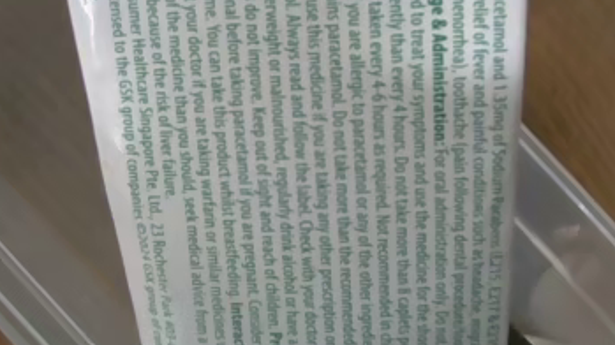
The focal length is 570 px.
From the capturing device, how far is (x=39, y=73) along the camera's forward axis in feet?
0.774

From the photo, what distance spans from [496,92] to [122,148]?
4.4cm

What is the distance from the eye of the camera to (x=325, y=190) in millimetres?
68

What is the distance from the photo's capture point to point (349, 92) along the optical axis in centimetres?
6.5

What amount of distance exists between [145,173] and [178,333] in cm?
2.1

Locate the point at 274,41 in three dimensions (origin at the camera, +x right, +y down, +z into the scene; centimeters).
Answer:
(-0.4, -1.5, 6.4)

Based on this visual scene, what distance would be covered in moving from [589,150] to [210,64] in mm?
263

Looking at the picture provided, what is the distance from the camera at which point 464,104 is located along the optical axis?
0.212 feet

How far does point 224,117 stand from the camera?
0.066 meters

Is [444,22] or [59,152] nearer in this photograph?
[444,22]

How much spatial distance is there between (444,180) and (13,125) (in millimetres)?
214

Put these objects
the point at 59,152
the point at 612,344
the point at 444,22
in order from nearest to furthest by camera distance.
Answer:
the point at 444,22 → the point at 59,152 → the point at 612,344

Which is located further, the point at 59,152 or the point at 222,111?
the point at 59,152

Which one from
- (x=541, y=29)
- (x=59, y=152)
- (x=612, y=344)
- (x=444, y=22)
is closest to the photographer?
(x=444, y=22)

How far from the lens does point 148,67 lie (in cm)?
6.5

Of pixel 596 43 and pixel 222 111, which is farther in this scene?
pixel 596 43

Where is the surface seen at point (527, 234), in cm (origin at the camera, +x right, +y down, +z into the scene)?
(10.3, 2.9, 26.7)

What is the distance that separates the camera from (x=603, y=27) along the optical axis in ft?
0.968

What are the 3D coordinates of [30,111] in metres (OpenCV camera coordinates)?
(-0.113, -0.025, 0.233)

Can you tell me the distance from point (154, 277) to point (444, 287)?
0.036m

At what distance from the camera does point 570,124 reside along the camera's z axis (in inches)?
11.09

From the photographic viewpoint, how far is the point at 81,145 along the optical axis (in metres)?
0.235

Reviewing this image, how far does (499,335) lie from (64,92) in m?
0.214
